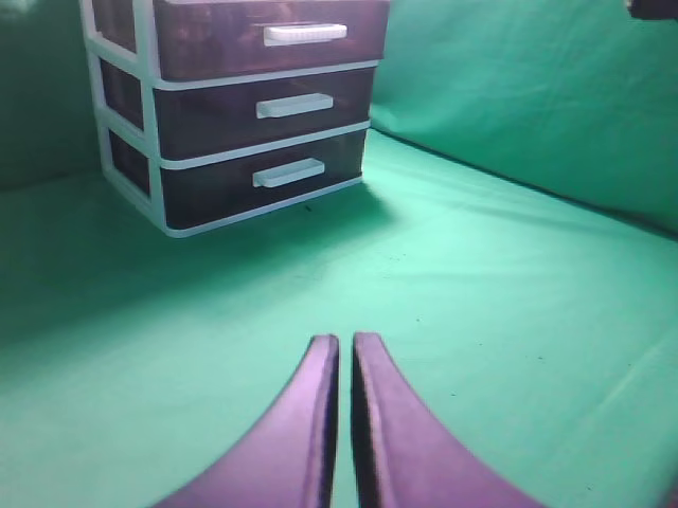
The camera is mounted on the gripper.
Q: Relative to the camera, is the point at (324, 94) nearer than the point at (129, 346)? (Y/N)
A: N.
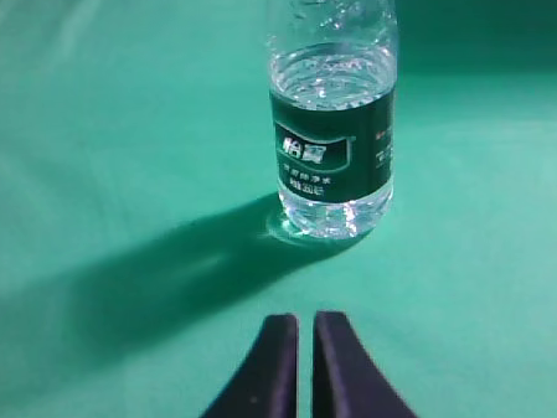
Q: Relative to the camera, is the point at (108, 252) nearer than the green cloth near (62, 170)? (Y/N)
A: Y.
